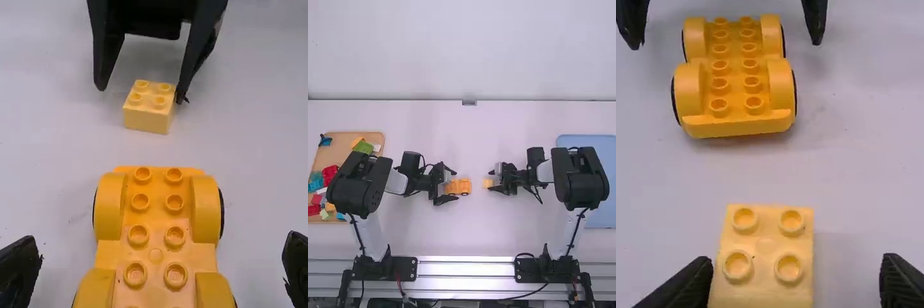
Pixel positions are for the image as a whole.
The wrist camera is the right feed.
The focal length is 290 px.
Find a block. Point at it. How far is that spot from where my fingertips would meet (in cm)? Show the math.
Where the fingertips would meet: at (798, 271), depth ≈ 9.5 cm
Block: at (765, 243), depth ≈ 9.3 cm
Forward = object depth − fingertip depth = 9.3 − 9.5 = -0.2 cm
Right of the fingertips ≈ -1.1 cm
Down from the fingertips ≈ -1.0 cm
Total distance = √(forward² + right² + down²) = √((-0.2)² + (-1.1)² + (-1.0)²) = 1.5 cm
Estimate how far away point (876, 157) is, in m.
0.15
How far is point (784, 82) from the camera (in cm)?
13.6
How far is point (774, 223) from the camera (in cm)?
9.7
